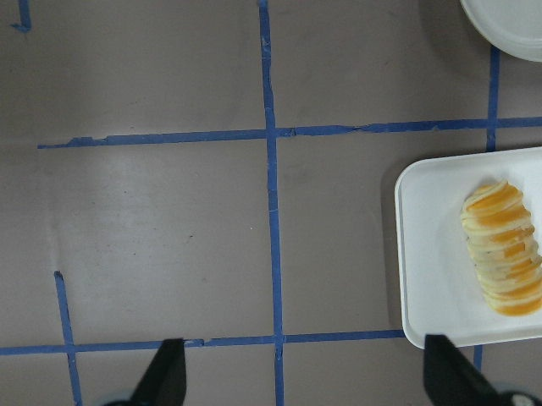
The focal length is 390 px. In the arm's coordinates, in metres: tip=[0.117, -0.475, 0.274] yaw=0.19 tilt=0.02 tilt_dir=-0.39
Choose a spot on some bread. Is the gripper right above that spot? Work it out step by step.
Bread: at (495, 219)
Spot straight below the gripper: (281, 227)
Gap right in the picture ≈ 0.216 m
Gap up in the picture ≈ 0.009 m
Picture right, in the arm's axes = (cos(yaw), sin(yaw)) = (cos(0.19), sin(0.19)) = (0.982, 0.189)
Picture up, in the arm's axes = (-sin(yaw), cos(yaw)) = (-0.189, 0.982)
Move = gap right × picture right + gap up × picture up = 0.216 × (0.982, 0.189) + 0.009 × (-0.189, 0.982) = (0.210, 0.050) m
Goal = tip + move = (0.117, -0.475) + (0.210, 0.050) = (0.327, -0.425) m
Length of the move = √(0.210² + 0.050²) = 0.216 m
Lined up (within 0.02 m)? 0.216 ≥ 0.02, so no
